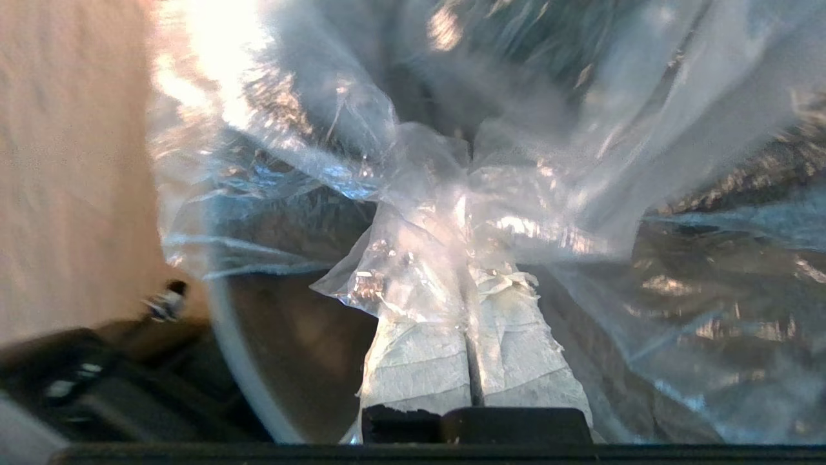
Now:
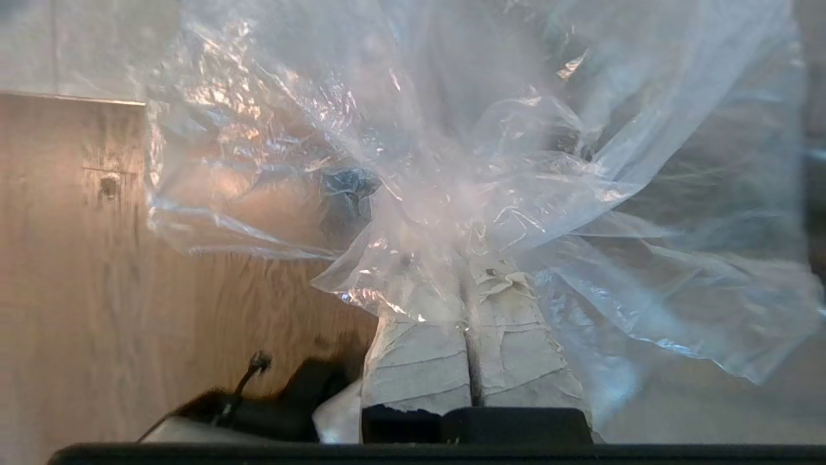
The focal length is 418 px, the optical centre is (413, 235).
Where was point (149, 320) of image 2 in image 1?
[56, 168]
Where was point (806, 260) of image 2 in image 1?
out of view
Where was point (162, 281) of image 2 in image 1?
[76, 122]
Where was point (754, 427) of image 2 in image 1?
out of view
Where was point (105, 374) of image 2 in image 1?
[0, 214]
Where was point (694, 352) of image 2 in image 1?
out of view
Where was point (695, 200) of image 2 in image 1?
out of view
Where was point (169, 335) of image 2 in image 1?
[80, 197]
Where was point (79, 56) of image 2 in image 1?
out of view
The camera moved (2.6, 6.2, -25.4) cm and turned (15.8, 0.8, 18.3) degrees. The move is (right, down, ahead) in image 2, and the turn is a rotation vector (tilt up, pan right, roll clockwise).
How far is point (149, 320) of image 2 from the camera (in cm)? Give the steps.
Match in image 1: (56, 168)
Lens distortion: small
Corrected for the turn = (56, 168) rotated by (-15.8, -0.8, -18.3) degrees = (50, 404)
Disparity in x = 50 - 149 = -99 px
Pixels from centre = 50 - 413 = -363 px
Depth = (focal length * move right - pixels from centre * move ahead) / disparity = (418 * 2.6 - (-363) * (-25.4)) / (-99) = (1086.8 - 9220.2) / (-99) = -8133.4 / (-99) = 82.2 cm
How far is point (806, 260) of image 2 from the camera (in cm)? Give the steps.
Match in image 1: out of view, so can't triangulate
Depth by eye ~ 55.3 cm
